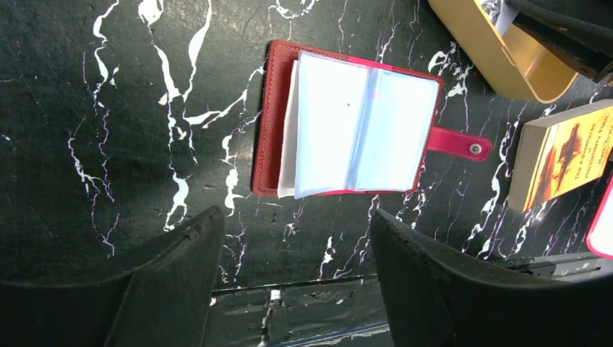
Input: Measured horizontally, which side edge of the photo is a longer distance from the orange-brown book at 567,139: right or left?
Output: Left.
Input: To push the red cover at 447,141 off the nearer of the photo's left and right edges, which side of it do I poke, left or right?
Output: Left.
